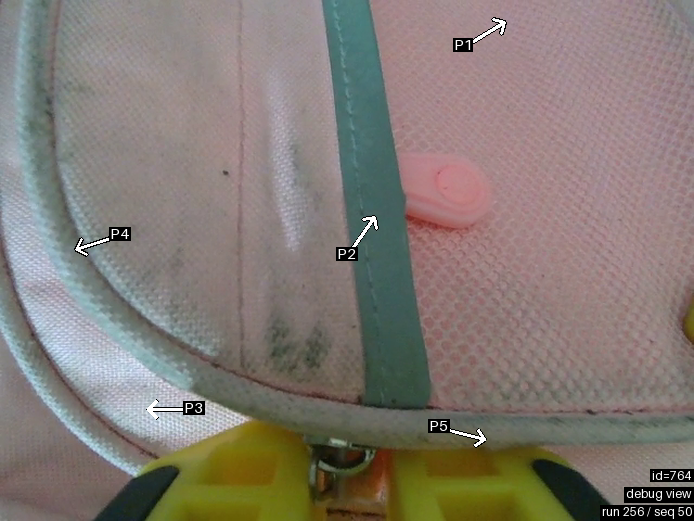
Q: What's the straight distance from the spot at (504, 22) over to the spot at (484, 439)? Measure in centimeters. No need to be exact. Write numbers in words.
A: Nine centimetres.
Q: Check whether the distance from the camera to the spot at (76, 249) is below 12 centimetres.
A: Yes.
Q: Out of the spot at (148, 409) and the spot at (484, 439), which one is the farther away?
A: The spot at (148, 409).
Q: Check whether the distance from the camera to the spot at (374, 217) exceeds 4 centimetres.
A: Yes.
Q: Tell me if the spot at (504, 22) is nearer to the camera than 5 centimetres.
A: No.
